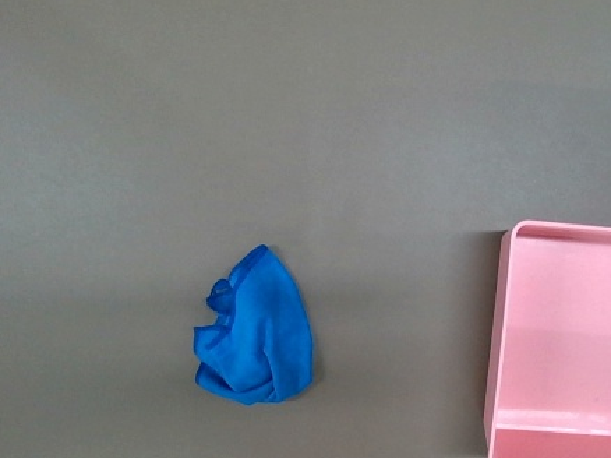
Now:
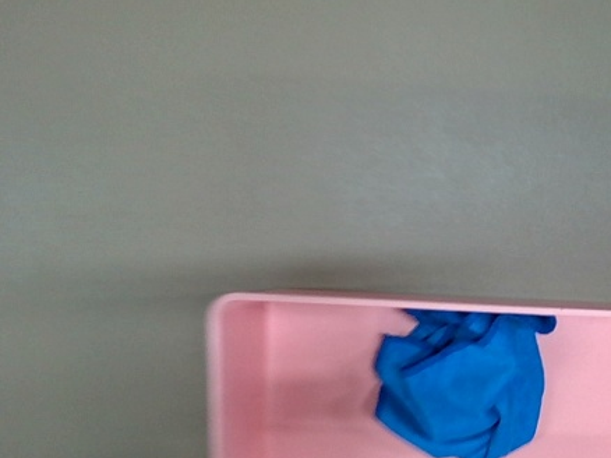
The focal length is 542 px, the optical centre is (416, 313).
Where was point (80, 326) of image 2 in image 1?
[375, 251]
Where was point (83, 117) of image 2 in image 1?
[391, 109]
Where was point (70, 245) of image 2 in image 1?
[374, 195]
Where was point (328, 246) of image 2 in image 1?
[547, 201]
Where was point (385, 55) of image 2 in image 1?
[596, 70]
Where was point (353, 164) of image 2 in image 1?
[568, 145]
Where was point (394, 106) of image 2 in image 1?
[599, 106]
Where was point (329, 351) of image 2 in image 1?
[543, 275]
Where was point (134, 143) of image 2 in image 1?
[423, 127]
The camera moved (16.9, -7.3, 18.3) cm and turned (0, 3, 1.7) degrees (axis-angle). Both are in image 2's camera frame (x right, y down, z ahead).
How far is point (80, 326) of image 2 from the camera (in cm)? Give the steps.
In image 1: (375, 251)
Lens distortion: small
With the camera's turn undone = (375, 251) rotated by (0, -3, -1.7) degrees = (344, 252)
Shift in x = 344 - 80 = 264 px
Pixels from centre = 344 - 416 = -72 px
Depth = (focal length * move right - pixels from centre * move ahead) / shift = (542 * 16.9 - (-72) * 18.3) / 264 = (9159.8 - (-1317.6)) / 264 = 10477.4 / 264 = 39.7 cm
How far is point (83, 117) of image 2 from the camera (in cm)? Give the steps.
In image 1: (391, 109)
Lens distortion: small
With the camera's turn undone = (391, 109) rotated by (0, -3, -1.7) degrees = (356, 109)
Shift in x = 356 - 83 = 273 px
Pixels from centre = 356 - 416 = -60 px
Depth = (focal length * move right - pixels from centre * move ahead) / shift = (542 * 16.9 - (-60) * 18.3) / 273 = (9159.8 - (-1098)) / 273 = 10257.8 / 273 = 37.6 cm
